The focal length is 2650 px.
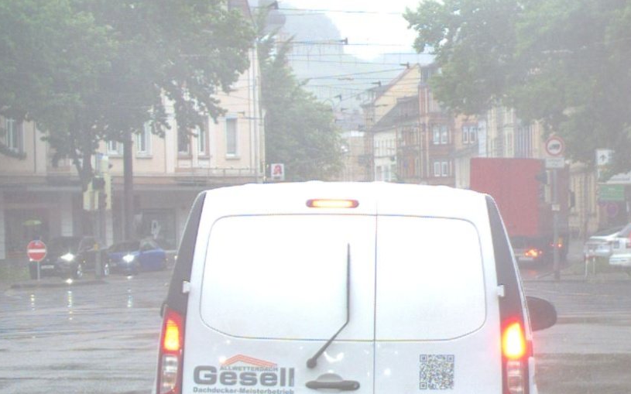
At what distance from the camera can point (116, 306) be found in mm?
11381

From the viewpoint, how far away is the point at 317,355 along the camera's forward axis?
11.4 meters

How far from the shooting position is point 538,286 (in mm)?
11389

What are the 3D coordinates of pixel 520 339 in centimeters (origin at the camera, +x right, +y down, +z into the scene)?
(88, 61, 1139)

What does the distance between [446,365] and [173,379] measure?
117cm

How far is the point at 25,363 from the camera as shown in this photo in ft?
37.3

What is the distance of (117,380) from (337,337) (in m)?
0.96

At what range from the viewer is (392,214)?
1146cm

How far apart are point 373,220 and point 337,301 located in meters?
0.38

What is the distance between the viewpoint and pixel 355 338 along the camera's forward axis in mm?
11348

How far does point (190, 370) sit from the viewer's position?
11.5 metres

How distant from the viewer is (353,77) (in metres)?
11.4

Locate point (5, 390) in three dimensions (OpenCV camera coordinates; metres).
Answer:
(-1.31, 0.82, 11.28)

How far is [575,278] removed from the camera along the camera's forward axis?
1130cm

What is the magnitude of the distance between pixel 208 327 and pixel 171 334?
0.16 m

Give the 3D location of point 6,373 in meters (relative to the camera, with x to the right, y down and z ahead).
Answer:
(-1.32, 0.75, 11.36)

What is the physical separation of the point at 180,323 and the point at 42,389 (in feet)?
8.90

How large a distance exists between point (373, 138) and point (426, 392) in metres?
1.11
